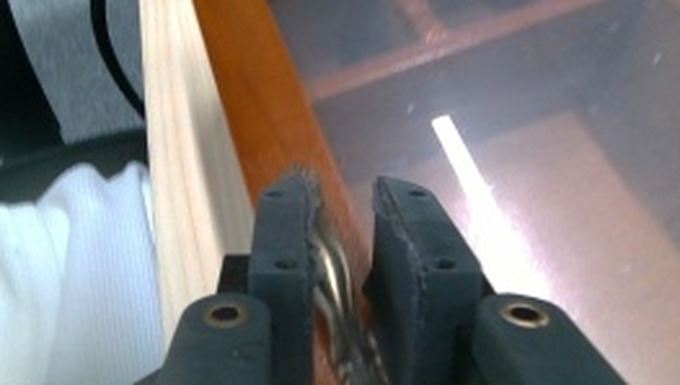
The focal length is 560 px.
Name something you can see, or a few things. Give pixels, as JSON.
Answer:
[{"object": "small scalloped metal clasp", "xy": [340, 313]}]

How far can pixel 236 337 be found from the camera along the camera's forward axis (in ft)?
0.21

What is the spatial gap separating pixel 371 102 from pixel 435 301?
113 mm

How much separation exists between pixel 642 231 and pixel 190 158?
16.0 cm

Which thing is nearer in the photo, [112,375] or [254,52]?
[254,52]

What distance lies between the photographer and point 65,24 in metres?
1.45

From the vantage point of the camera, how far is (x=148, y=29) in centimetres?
27.0

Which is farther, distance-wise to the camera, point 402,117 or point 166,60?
point 166,60

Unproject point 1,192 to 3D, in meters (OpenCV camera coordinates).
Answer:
(-0.261, 0.000, 0.411)

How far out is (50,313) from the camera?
0.25 metres

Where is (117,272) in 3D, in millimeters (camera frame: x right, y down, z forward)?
(-103, 37, 251)

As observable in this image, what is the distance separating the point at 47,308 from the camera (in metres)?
0.26

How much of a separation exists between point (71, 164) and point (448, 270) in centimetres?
40.6

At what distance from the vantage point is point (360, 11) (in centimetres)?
19.2

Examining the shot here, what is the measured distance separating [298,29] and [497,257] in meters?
0.10

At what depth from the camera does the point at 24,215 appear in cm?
31.4

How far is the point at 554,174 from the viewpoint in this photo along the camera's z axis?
0.590ft

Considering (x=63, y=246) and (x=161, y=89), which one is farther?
(x=63, y=246)
